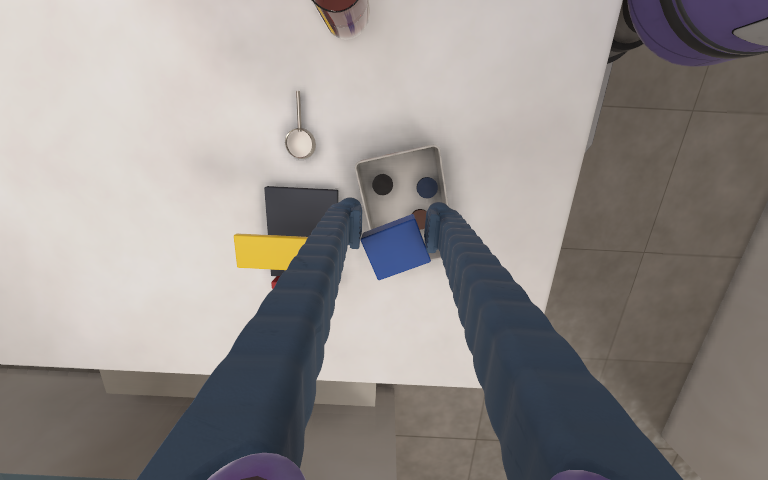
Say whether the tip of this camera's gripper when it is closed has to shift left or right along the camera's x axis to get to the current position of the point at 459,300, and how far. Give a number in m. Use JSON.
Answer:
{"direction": "right", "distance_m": 0.031}

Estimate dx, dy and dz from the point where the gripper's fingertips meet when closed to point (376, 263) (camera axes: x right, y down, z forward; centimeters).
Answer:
(-1.8, 4.1, -0.2)

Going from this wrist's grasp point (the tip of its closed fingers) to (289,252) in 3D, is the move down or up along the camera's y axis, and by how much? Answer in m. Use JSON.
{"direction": "down", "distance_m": 0.034}

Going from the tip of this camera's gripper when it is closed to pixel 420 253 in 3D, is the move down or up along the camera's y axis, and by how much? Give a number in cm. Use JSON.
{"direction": "down", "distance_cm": 3.1}

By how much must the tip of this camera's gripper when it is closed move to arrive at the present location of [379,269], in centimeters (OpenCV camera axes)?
(-1.5, 4.8, 0.0)

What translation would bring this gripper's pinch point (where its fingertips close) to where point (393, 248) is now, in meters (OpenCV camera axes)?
(0.000, 0.025, -0.007)

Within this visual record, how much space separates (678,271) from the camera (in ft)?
4.449

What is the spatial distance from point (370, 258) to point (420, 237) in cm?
5.6

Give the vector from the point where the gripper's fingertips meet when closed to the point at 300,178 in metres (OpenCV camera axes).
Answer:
(-0.149, -0.085, 0.178)

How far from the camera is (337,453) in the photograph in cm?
123.3

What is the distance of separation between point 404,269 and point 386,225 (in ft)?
0.164

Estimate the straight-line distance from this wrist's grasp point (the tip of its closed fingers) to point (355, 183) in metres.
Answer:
0.204

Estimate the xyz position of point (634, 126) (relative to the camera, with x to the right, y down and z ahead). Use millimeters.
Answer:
(1011, -458, 1167)

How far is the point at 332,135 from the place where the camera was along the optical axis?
0.459 m

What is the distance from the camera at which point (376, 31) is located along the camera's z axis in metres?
0.416

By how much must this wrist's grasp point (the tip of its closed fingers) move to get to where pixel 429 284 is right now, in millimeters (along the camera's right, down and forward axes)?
(74, 99, 234)

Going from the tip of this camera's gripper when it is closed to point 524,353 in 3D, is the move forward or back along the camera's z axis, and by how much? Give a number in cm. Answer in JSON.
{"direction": "back", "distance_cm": 21.8}

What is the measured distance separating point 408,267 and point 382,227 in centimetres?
5.0

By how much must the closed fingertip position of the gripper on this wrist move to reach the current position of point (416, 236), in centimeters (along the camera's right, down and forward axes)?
(2.3, 1.3, -1.1)

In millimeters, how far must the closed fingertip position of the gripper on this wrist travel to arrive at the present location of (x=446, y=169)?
217
